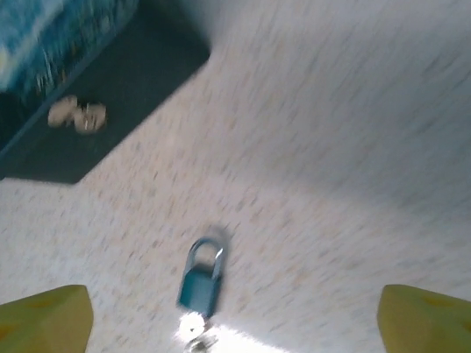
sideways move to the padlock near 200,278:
20 millimeters to the left
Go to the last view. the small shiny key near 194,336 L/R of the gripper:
left
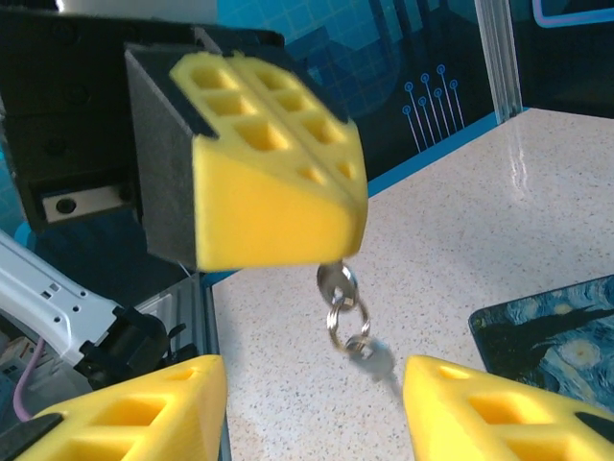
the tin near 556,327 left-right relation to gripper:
right
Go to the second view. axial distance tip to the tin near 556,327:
149 millimeters
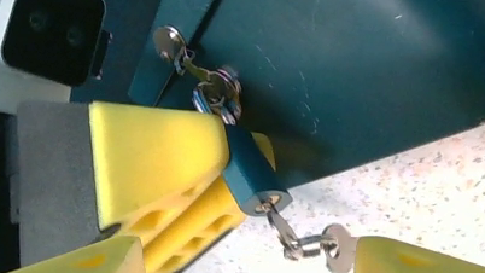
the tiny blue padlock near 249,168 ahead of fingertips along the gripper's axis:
37 millimeters
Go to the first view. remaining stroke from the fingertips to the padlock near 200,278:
93 millimeters
